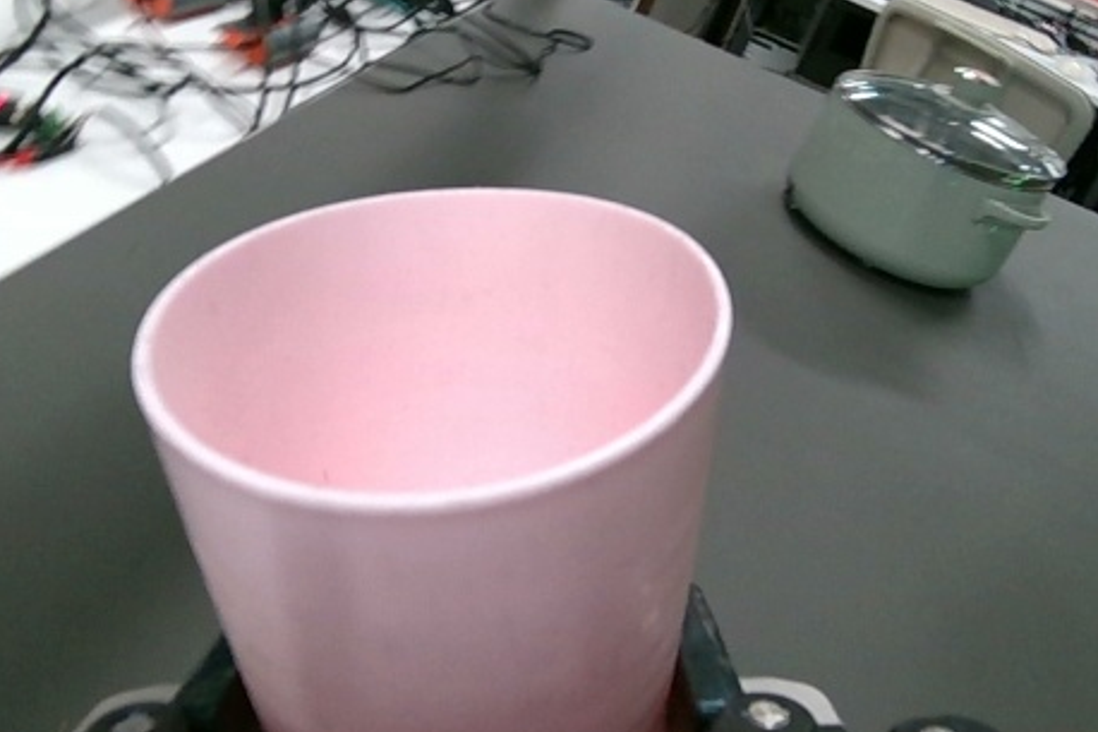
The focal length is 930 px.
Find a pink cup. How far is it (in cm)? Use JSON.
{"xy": [430, 404], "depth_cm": 15.5}
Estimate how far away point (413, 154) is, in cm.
82.8
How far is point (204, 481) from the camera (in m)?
0.092
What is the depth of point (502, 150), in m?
0.891
